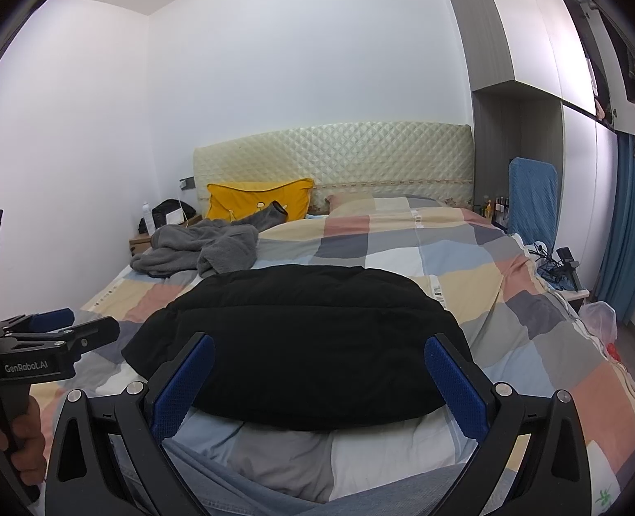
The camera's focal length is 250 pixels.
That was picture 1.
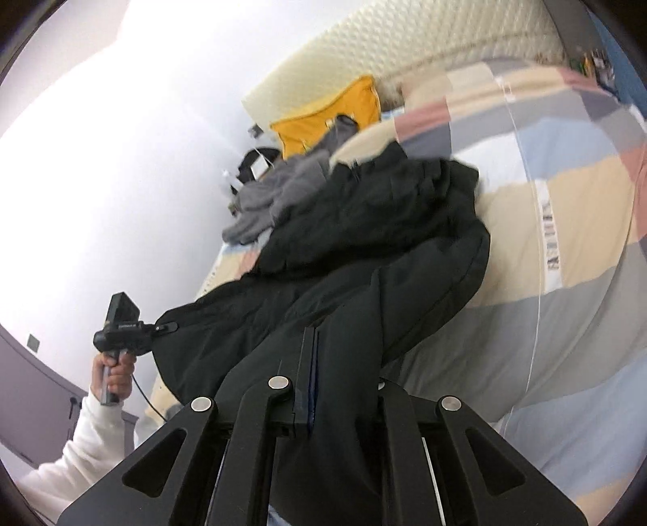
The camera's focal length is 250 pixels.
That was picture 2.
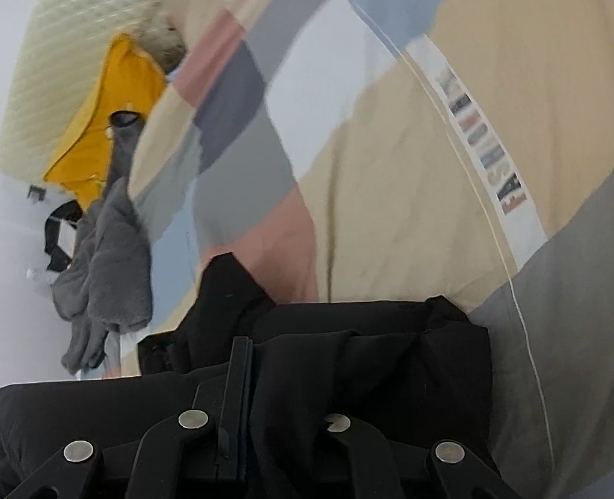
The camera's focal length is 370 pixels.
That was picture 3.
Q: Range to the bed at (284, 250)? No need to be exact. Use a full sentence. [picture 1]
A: The bed at (284, 250) is at a depth of 940 mm.
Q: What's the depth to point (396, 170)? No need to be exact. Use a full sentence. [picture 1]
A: Looking through the camera, point (396, 170) is about 1304 mm away.
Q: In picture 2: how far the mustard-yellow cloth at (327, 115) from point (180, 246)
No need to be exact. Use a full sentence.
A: Measured point to point, the mustard-yellow cloth at (327, 115) and point (180, 246) are 1206 mm apart.
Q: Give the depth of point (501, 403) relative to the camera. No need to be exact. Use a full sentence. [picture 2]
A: From where the picture was taken, point (501, 403) is about 199 mm away.
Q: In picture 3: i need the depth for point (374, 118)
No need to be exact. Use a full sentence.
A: The distance between the lens and point (374, 118) is 338 mm.
